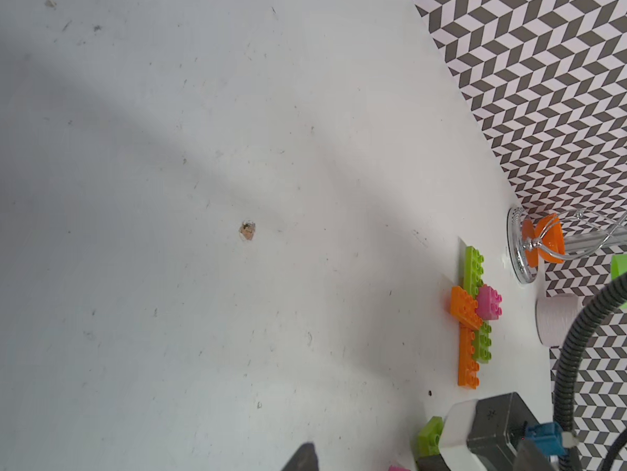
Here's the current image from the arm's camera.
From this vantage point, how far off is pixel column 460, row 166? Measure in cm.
approx. 49.9 cm
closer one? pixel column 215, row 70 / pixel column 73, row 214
pixel column 73, row 214
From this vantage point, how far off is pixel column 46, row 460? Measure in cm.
approx. 15.5 cm
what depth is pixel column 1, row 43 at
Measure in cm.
approx. 17.1 cm
